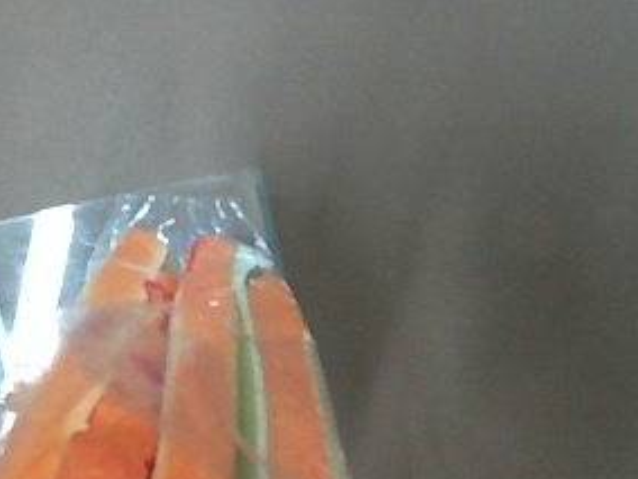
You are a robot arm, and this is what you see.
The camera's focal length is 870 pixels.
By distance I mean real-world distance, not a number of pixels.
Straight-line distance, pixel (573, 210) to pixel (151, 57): 7.0 inches.
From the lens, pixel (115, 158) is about 13.4 inches away.
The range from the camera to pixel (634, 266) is 14.1 inches.
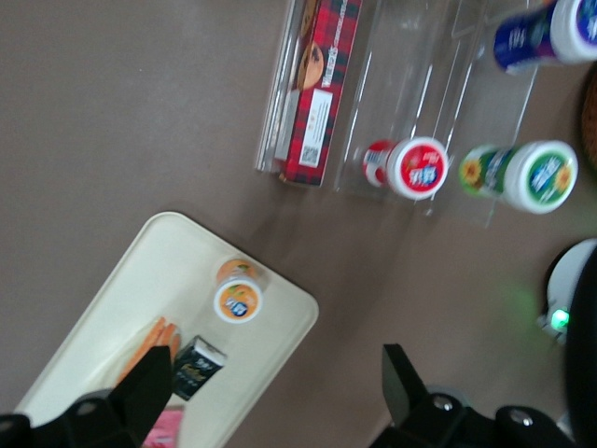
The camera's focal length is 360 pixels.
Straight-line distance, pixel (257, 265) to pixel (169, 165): 6.7 inches.
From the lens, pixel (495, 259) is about 22.6 inches away.
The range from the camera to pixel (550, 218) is 22.9 inches.
